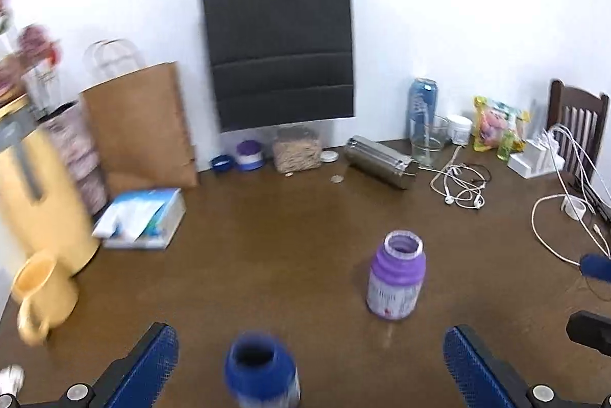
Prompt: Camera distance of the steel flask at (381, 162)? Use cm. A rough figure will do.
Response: Close to 58 centimetres.

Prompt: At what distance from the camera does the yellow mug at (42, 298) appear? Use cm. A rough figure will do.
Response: About 32 centimetres from the camera.

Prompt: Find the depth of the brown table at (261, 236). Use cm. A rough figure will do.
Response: Approximately 49 centimetres.

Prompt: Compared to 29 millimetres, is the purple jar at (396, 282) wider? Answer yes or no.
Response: yes

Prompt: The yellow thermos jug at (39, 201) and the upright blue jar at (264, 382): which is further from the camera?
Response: The more distant is the yellow thermos jug.

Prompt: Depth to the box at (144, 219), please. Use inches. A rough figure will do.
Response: 18 inches, roughly.

